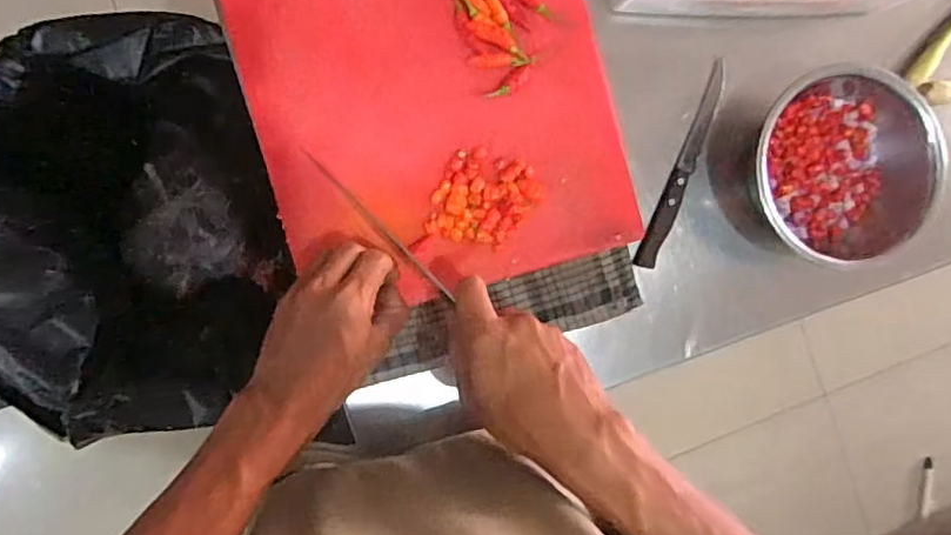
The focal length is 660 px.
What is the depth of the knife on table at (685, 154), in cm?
58.6
